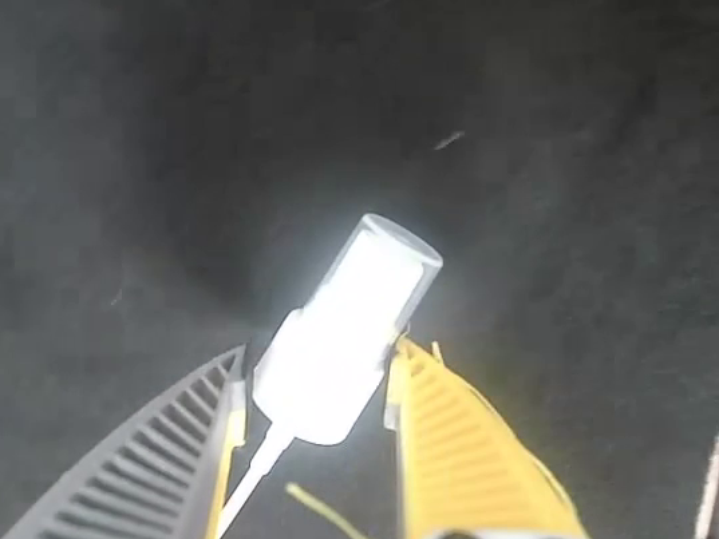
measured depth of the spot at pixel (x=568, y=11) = 11.6cm
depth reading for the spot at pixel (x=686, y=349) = 14.6cm
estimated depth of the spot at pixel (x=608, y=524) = 16.9cm
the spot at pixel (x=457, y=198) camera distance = 13.0cm
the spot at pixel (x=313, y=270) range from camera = 13.5cm
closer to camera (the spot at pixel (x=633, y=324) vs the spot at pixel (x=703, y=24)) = The spot at pixel (x=703, y=24)
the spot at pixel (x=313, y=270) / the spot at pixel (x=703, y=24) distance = 8.9cm
